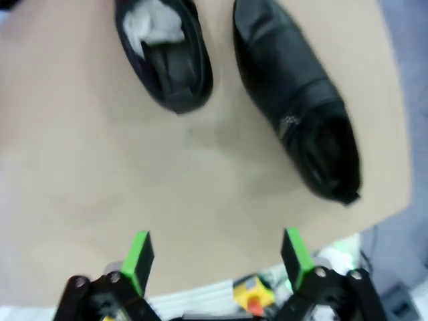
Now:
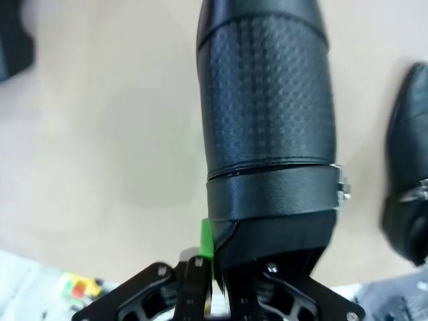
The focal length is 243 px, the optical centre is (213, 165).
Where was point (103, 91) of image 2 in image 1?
[26, 154]
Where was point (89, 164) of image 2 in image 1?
[39, 209]
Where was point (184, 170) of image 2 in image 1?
[92, 191]
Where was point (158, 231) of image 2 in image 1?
[102, 246]
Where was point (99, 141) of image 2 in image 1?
[38, 190]
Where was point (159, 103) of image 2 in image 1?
[56, 148]
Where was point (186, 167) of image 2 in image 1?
[91, 187]
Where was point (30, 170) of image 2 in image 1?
[11, 229]
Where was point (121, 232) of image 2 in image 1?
[81, 256]
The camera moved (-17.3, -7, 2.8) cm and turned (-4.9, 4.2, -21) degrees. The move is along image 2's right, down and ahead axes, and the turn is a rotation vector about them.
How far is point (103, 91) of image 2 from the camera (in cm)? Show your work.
In image 1: (26, 154)
Lens distortion: too large to triangulate
Depth ≈ 26.5 cm
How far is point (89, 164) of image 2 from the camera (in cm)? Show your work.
In image 1: (39, 209)
Lens distortion: too large to triangulate
Depth ≈ 30.4 cm
